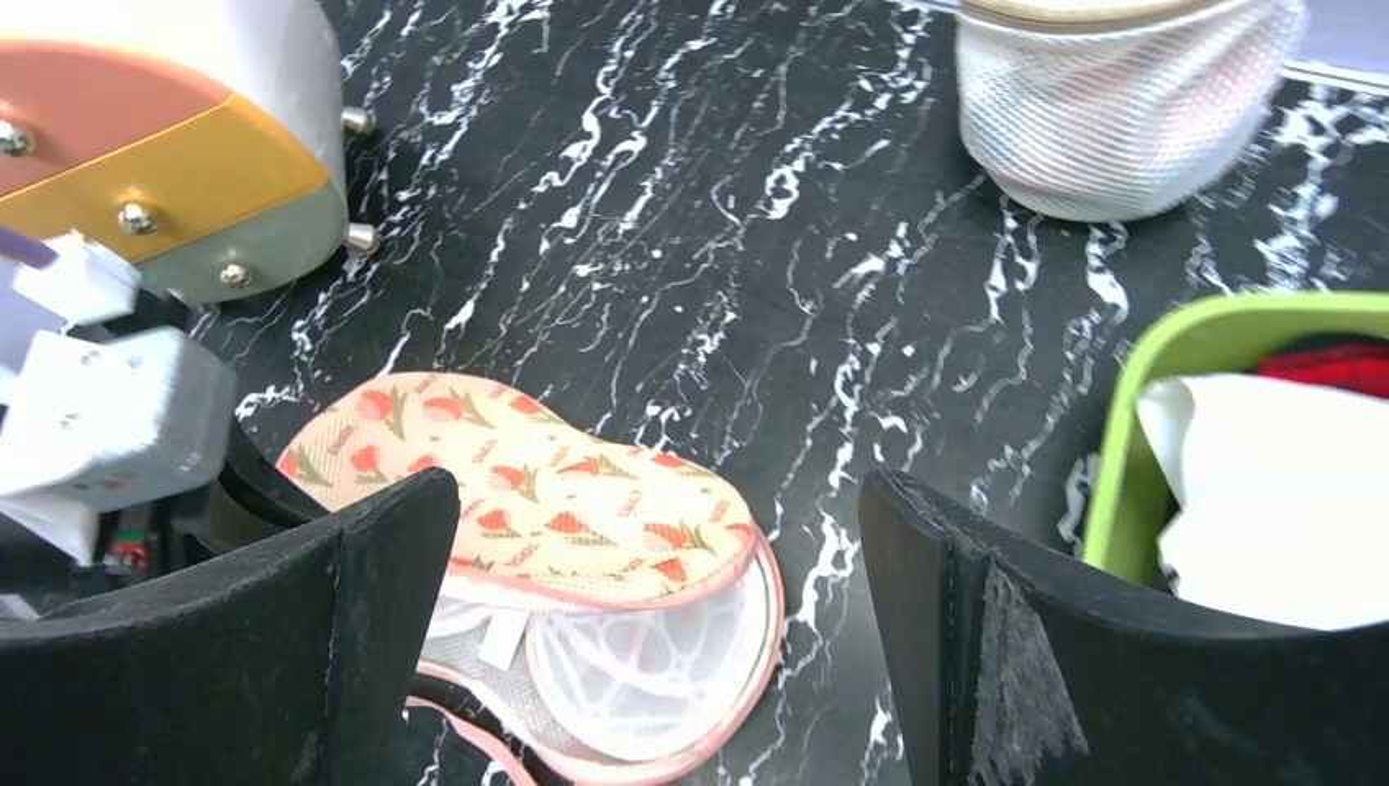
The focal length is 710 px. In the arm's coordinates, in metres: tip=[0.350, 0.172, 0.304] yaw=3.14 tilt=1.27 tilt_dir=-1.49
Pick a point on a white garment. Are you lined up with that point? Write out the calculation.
White garment: at (1270, 482)
Spot straight below the gripper: (804, 608)
Gap right in the picture ~ 0.193 m
Gap up in the picture ~ 0.028 m
Picture right, in the arm's axes = (cos(yaw), sin(yaw)) = (cos(3.14), sin(3.14)) = (-1.000, 0.002)
Picture up, in the arm's axes = (-sin(yaw), cos(yaw)) = (-0.002, -1.000)
Move = gap right * picture right + gap up * picture up = 0.193 * (-1.000, 0.002) + 0.028 * (-0.002, -1.000) = (-0.193, -0.028) m
New position = tip + move = (0.350, 0.172) + (-0.193, -0.028) = (0.157, 0.144) m
Length of the move = sqrt((-0.193)**2 + (-0.028)**2) = 0.195 m
Lined up (within 0.02 m)? 0.195 >= 0.02, so no
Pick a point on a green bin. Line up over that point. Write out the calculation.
Green bin: at (1147, 426)
Spot straight below the gripper: (804, 608)
Gap right in the picture ~ 0.166 m
Gap up in the picture ~ 0.063 m
Picture right, in the arm's axes = (cos(yaw), sin(yaw)) = (cos(3.14), sin(3.14)) = (-1.000, 0.002)
Picture up, in the arm's axes = (-sin(yaw), cos(yaw)) = (-0.002, -1.000)
Move = gap right * picture right + gap up * picture up = 0.166 * (-1.000, 0.002) + 0.063 * (-0.002, -1.000) = (-0.166, -0.063) m
New position = tip + move = (0.350, 0.172) + (-0.166, -0.063) = (0.184, 0.109) m
Length of the move = sqrt((-0.166)**2 + (-0.063)**2) = 0.178 m
Lined up before moving (within 0.02 m)? 0.178 >= 0.02, so no
